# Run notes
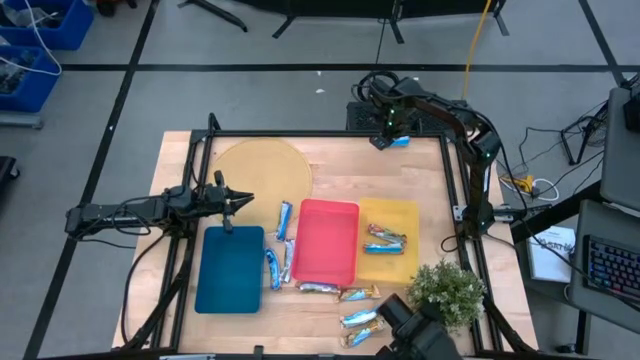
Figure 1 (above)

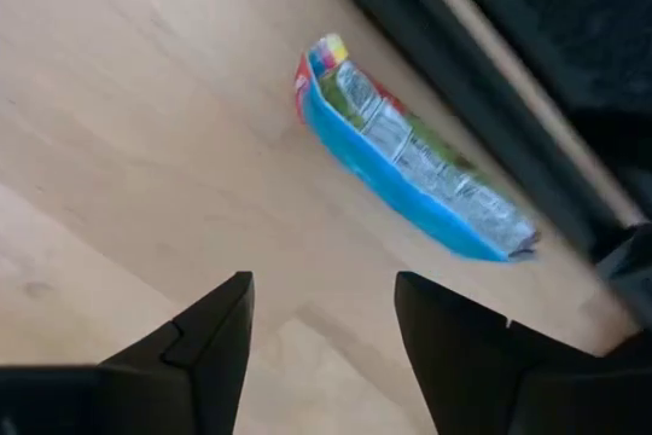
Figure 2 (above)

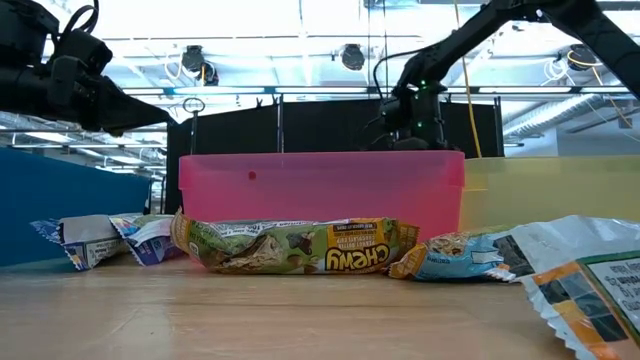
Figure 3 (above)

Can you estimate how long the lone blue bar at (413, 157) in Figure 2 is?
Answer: 12.3 cm
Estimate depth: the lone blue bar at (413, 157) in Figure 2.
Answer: 16.0 cm
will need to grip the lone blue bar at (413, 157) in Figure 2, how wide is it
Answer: 3.5 cm
